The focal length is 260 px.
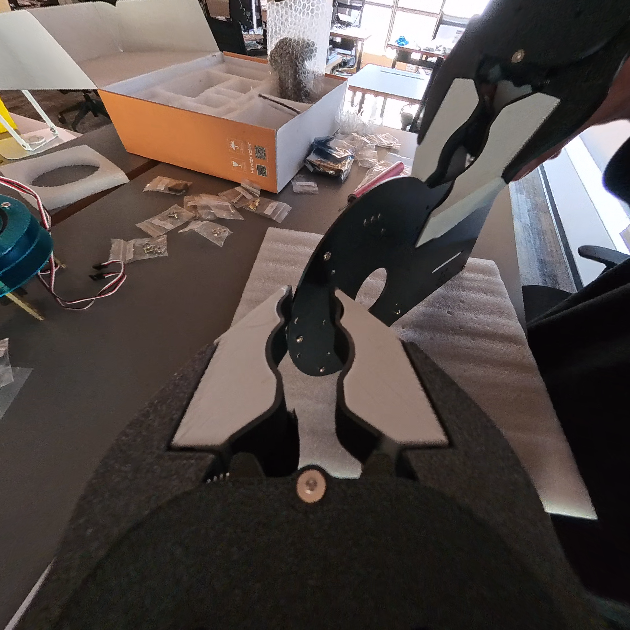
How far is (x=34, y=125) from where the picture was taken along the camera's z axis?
1.02 meters

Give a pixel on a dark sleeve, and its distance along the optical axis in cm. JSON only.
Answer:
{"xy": [579, 375], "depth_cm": 23.5}

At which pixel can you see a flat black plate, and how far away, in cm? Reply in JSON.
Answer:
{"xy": [368, 245], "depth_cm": 16.7}

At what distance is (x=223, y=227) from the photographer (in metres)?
0.35

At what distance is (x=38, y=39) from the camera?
359mm

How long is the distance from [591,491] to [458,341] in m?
0.15

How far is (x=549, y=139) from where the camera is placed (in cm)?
14.2

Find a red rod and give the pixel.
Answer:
(378,180)

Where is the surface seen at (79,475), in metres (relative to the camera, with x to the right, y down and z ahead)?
(-0.167, 0.113, 0.187)

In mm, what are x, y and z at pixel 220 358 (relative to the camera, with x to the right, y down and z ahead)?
(-31, 14, 87)

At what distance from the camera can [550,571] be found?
45mm

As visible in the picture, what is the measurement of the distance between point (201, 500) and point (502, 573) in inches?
2.03

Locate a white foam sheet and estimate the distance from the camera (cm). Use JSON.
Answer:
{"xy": [460, 341], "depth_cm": 27.6}

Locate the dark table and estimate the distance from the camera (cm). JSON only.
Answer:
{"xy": [136, 341], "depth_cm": 25.0}

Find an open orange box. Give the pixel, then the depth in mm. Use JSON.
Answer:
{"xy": [198, 136], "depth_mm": 385}

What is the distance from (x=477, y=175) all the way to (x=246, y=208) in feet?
1.00

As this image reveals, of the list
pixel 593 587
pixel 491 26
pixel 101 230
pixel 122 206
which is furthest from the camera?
pixel 122 206

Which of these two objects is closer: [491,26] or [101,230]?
[491,26]

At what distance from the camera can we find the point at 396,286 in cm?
22.9

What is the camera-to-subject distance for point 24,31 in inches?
14.07

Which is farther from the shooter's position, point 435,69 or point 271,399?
point 435,69

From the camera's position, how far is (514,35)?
0.480ft

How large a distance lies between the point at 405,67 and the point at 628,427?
4474 mm
